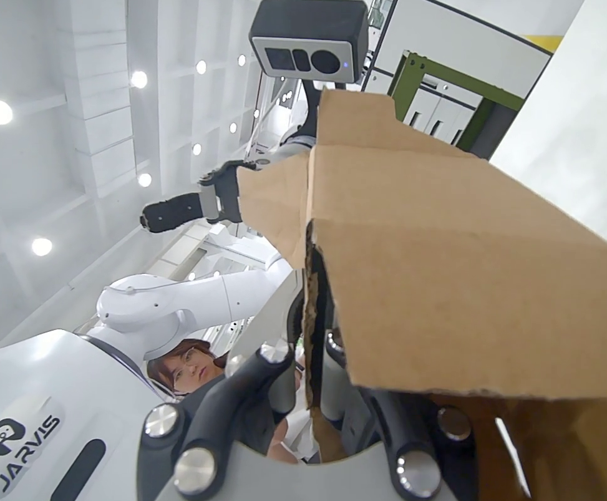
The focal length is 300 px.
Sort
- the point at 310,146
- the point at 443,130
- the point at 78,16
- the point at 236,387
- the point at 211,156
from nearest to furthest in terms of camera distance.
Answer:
the point at 236,387 → the point at 310,146 → the point at 443,130 → the point at 78,16 → the point at 211,156

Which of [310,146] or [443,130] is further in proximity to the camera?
[443,130]

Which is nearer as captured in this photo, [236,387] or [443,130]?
[236,387]

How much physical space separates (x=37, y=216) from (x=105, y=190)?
92.3 cm

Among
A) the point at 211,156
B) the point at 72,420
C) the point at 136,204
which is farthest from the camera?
the point at 211,156

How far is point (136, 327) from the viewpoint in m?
0.466

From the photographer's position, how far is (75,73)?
3692 mm

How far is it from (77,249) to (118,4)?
3.323 meters

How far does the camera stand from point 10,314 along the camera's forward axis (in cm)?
380.1

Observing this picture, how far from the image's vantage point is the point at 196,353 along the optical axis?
956mm

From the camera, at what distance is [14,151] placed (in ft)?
11.521

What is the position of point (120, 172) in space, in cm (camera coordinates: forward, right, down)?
(466.4, -279.6, -120.4)

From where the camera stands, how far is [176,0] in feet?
13.909

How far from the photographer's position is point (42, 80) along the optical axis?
11.717ft

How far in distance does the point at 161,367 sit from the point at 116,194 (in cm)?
468.0

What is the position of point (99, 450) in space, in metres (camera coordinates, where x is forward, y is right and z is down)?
(0.304, -0.218, 0.211)

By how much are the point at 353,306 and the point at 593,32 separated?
1.595 ft

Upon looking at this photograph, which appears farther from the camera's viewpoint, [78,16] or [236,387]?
[78,16]

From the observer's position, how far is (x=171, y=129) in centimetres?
510.4

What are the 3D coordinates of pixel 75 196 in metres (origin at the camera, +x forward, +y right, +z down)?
(4.327, -3.260, -0.784)

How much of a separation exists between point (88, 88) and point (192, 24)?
6.232ft

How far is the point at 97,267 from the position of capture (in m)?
4.591

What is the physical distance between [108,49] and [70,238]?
8.485 ft
